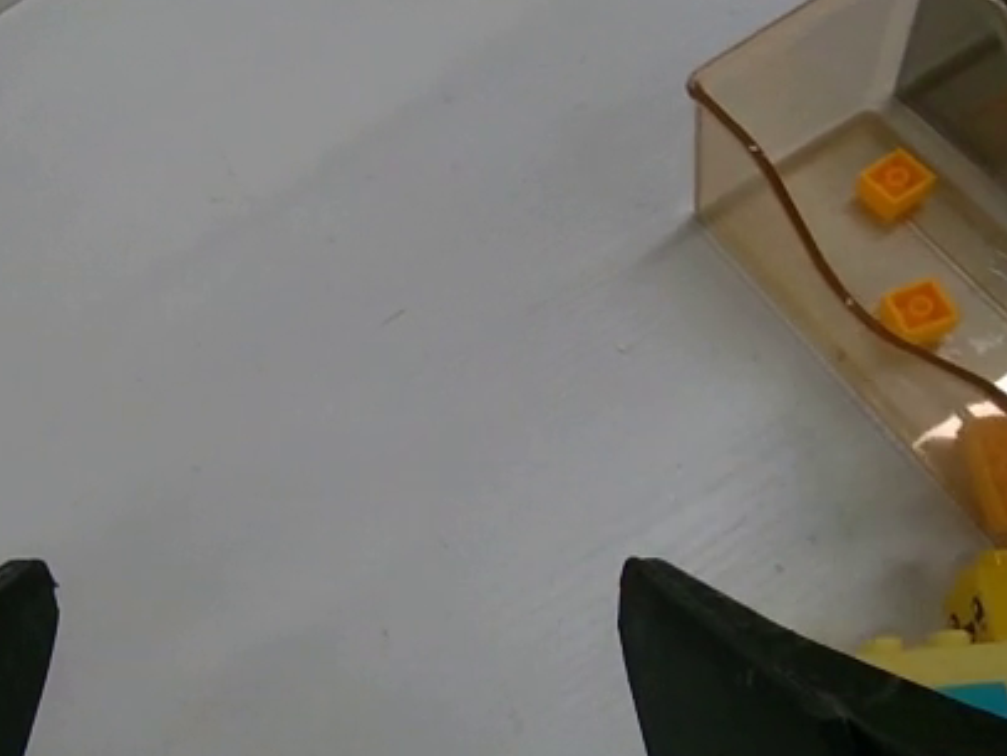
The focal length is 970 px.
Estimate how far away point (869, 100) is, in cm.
32.6
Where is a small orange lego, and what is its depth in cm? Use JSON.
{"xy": [896, 182], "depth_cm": 30.9}
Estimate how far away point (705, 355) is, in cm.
31.4
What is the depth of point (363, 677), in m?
0.304
